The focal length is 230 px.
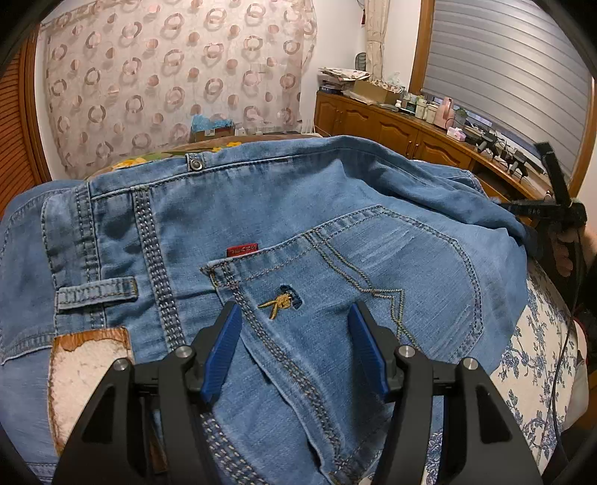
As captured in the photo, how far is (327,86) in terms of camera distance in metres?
1.69

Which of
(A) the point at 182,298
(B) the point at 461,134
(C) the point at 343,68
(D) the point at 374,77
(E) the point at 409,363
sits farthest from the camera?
(C) the point at 343,68

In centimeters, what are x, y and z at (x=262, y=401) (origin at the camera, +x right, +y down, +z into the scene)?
(-1.5, 6.4, 7.9)

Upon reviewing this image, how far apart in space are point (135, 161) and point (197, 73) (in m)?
0.94

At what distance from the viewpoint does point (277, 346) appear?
0.10 meters

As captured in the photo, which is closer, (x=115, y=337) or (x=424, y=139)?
(x=115, y=337)

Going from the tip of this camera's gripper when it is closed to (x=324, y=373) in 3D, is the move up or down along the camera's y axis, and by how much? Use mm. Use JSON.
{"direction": "down", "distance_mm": 21}

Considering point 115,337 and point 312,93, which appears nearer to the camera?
point 115,337

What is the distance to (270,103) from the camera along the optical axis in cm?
165.4

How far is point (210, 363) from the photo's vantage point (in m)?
0.07

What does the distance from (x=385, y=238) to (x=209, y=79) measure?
1.87 meters

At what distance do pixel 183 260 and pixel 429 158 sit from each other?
1.45 metres

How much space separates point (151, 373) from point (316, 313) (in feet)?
0.27

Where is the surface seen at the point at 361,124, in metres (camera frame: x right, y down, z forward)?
(0.495, -0.943, 1.533)

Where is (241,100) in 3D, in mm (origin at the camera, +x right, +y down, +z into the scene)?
(-449, -1194, 1544)

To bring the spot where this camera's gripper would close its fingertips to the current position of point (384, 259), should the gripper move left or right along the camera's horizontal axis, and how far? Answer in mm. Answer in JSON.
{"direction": "right", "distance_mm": 57}

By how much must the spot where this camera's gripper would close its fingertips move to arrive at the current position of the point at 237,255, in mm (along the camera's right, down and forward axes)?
(-36, -30, 7)

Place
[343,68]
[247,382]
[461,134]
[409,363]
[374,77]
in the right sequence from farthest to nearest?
[343,68]
[374,77]
[461,134]
[247,382]
[409,363]

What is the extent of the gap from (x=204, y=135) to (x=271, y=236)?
1.64m

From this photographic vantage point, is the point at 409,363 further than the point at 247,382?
No

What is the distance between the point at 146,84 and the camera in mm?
1069

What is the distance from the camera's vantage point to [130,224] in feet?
0.35

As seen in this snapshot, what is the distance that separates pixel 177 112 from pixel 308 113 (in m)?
1.18

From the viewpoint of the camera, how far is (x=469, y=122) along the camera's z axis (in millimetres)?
1112

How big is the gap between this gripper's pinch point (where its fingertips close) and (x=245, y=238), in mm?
55

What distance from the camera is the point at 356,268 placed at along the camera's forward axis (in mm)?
138

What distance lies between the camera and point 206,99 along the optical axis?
4.651ft
